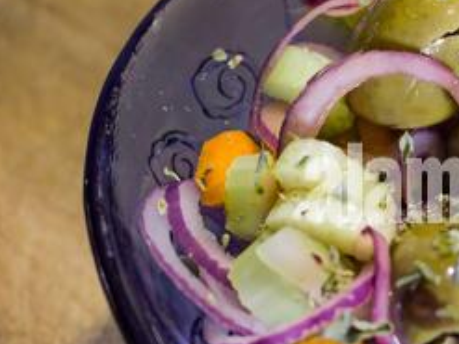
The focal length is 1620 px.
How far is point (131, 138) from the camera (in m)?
0.28
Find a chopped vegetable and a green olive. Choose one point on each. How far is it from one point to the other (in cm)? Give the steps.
Chopped vegetable: at (331, 198), depth ≈ 26.3 cm
Green olive: at (432, 34), depth ≈ 28.0 cm
Difference in the image plane ≈ 3.3 cm
Depth difference = 28.0 − 26.3 = 1.7 cm
Straight-line distance = √(difference in the image plane² + depth difference²) = √(3.3² + 1.7²) = 3.7 cm
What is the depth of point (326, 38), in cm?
31.0
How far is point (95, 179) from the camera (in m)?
0.27
